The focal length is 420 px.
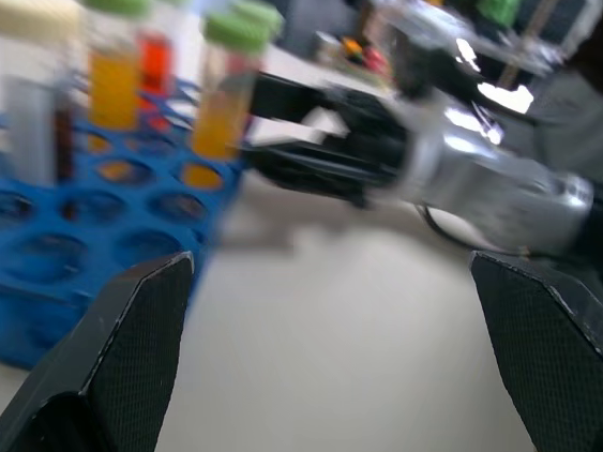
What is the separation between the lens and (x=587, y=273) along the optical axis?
318 mm

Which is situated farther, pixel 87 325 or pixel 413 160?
pixel 413 160

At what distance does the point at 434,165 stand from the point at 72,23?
0.727 feet

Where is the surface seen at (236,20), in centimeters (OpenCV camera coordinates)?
(-3.4, -10.8, 22.0)

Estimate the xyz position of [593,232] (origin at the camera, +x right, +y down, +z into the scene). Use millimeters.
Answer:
(201, 5, 290)

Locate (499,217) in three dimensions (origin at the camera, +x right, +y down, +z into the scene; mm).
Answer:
(138, -6, 296)

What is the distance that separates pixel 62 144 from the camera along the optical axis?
187 mm

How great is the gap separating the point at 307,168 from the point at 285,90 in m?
0.080

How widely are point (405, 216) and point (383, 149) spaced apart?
0.085m

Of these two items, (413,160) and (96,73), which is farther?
(413,160)

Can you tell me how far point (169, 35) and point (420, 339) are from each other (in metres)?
0.259

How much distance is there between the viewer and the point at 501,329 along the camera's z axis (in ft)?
0.287

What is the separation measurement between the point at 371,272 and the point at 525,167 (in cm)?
12.9

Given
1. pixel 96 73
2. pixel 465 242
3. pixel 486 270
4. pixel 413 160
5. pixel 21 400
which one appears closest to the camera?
pixel 21 400

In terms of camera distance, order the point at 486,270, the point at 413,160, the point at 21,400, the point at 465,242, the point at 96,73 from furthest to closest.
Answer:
the point at 465,242 > the point at 413,160 > the point at 96,73 > the point at 486,270 > the point at 21,400

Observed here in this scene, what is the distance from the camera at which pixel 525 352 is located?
0.258 feet

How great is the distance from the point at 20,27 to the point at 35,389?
0.151 meters

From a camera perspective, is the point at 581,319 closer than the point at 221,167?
Yes

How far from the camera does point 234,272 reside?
9.55 inches

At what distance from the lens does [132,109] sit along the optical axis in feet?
0.832

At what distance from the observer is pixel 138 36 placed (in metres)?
0.231

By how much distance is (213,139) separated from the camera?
9.89 inches

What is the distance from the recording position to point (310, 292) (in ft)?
0.809
